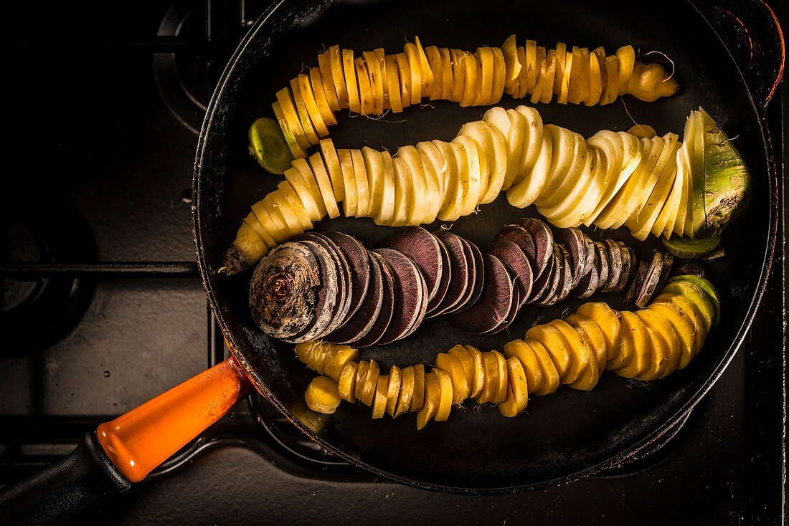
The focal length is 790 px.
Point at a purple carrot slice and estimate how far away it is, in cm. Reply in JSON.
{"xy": [323, 289], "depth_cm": 40.3}
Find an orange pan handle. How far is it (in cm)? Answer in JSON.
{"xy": [171, 419], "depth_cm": 37.7}
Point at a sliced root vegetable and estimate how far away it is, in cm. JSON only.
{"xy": [519, 361], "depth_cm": 43.6}
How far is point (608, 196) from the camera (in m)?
0.434
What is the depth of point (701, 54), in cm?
46.2
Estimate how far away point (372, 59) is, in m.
0.430
